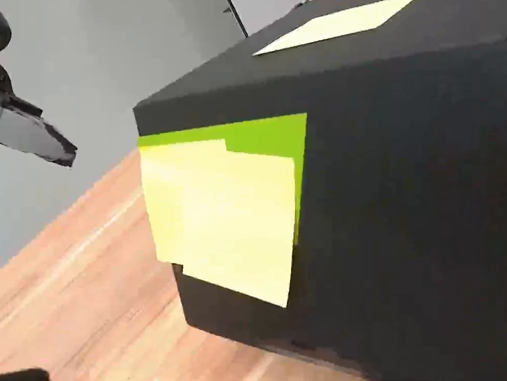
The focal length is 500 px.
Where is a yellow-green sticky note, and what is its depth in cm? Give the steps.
Pixel: (237, 236)
Opposite edges: (232, 290), (244, 153)
Size in pixels = sqrt((244 - 232)^2 + (290 - 153)^2) = 138 px
Real size ≈ 7.6 cm
Distance = focal length * real size / size in pixels = 500 * 7.6 / 138 = 27.5 cm
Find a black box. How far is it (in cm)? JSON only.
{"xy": [456, 119], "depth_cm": 17.7}
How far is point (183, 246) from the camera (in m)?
0.303
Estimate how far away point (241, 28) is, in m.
2.023
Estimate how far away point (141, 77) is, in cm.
206.4
